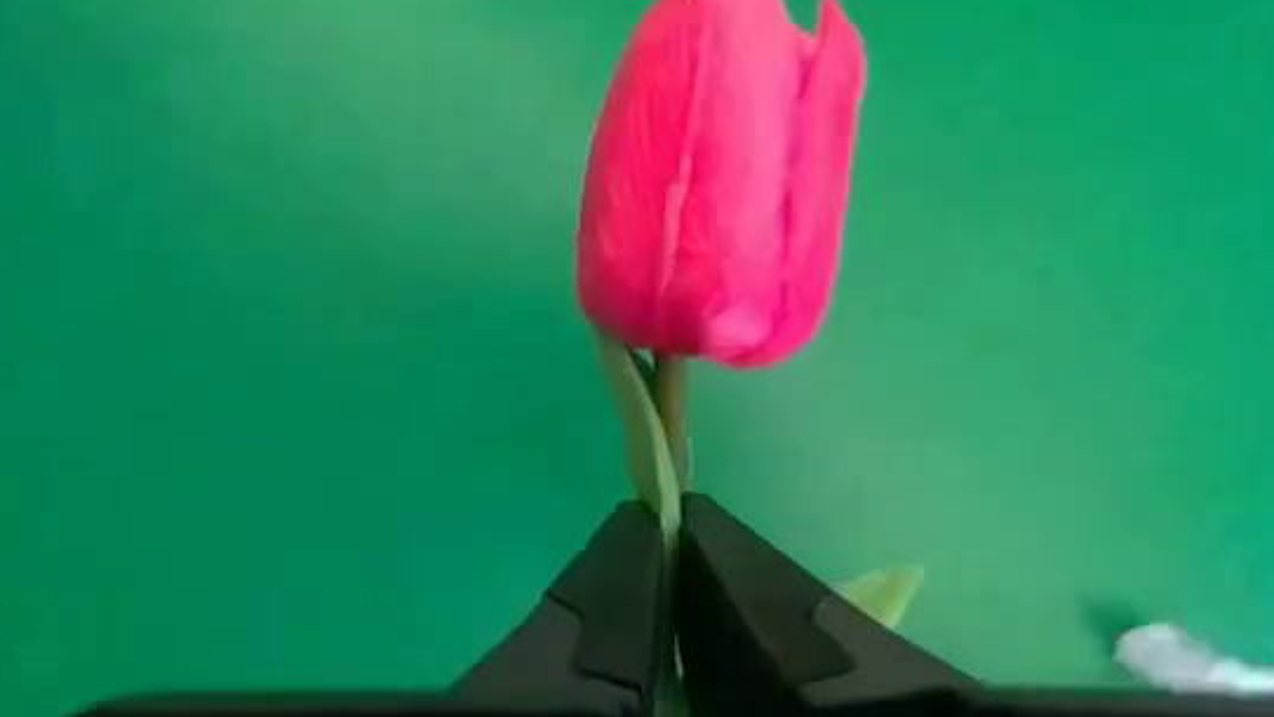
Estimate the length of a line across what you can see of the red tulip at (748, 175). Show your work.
Actual size ~ 3.3 cm
Opposite edges: (594, 150), (849, 192)
Size in pixels = sqrt((849 - 594)**2 + (192 - 150)**2) = 258 px
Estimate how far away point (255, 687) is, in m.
0.197
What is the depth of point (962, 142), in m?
0.192
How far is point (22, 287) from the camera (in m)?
0.183
